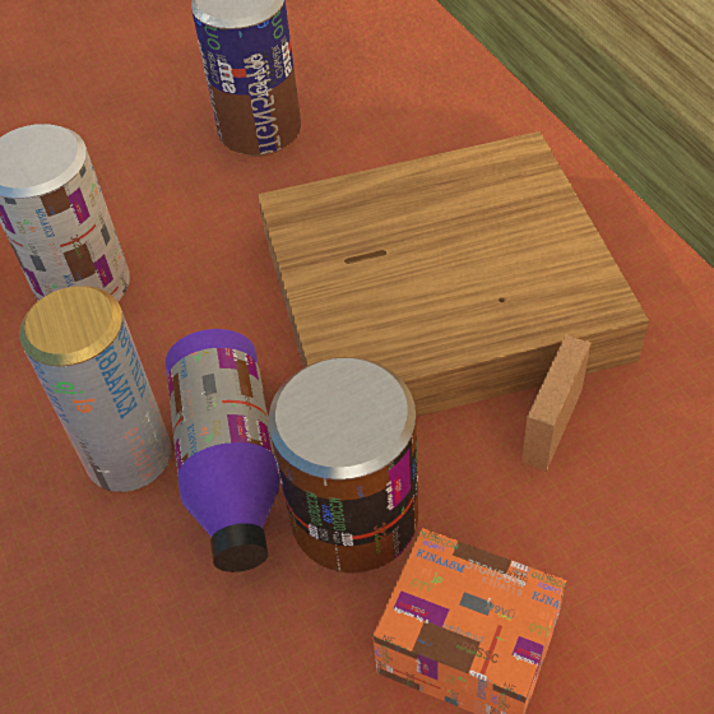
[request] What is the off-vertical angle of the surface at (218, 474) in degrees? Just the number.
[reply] 61
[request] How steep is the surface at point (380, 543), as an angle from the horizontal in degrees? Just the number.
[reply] 90
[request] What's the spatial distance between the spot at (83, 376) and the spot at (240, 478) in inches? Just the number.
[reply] 4
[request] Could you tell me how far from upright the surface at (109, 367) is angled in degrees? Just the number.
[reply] 0
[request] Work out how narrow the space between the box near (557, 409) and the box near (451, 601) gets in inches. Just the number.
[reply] 3
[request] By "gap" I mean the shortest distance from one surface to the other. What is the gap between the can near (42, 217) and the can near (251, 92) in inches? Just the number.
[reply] 5
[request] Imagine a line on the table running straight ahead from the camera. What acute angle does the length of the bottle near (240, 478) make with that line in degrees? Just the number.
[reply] 7
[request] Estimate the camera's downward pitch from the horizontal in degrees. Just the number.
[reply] 52
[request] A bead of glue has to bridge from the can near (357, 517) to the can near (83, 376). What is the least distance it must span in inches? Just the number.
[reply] 3
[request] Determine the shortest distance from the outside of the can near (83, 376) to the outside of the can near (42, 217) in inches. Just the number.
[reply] 4
